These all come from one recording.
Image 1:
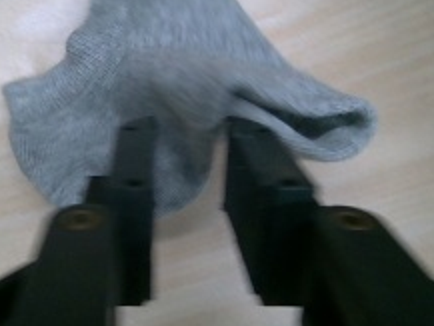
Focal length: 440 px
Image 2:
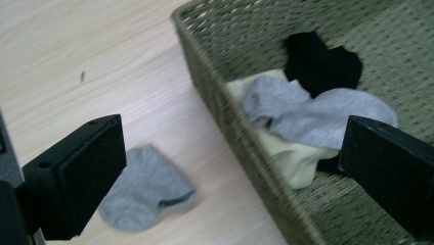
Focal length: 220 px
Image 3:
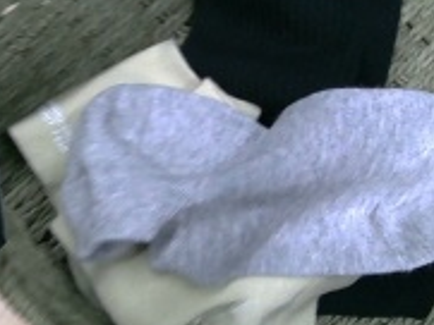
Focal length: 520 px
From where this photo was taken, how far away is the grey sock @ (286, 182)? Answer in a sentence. That's 164mm.
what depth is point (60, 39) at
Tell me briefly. Somewhere near 230mm.
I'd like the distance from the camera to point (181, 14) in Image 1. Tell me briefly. Somewhere near 145mm.
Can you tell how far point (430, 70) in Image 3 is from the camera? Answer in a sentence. Its depth is about 231mm.
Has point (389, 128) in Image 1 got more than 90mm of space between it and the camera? Yes
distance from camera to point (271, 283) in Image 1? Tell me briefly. Roughly 85mm from the viewpoint.
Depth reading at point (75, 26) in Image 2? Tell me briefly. Around 318mm.
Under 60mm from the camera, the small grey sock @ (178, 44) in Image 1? No
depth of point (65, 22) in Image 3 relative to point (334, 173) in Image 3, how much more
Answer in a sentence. Point (65, 22) in Image 3 sits 63mm further back.
